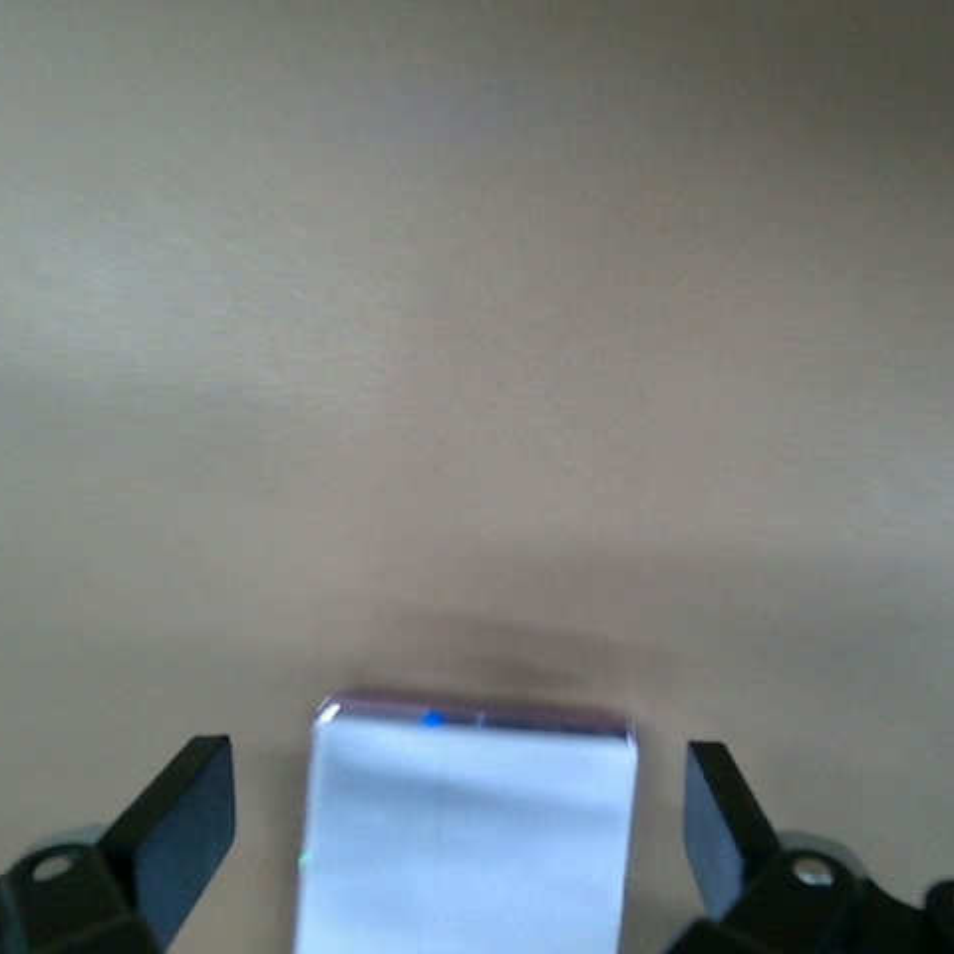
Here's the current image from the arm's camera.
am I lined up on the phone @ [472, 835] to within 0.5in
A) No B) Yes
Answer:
A
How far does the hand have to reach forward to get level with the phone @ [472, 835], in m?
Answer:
0.009m
